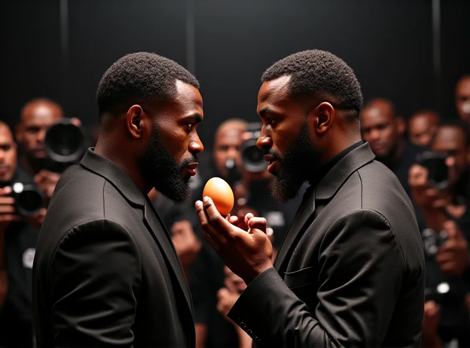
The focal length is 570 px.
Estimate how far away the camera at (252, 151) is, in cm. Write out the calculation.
Endpoints: (248, 123), (256, 173)
Actual size ≈ 29.8 cm
Size in the image = sqrt((256 - 248)^2 + (173 - 123)^2) = 51 px
Depth = focal length * actual size / size in the image = 570 * 29.8 / 51 = 333.1 cm
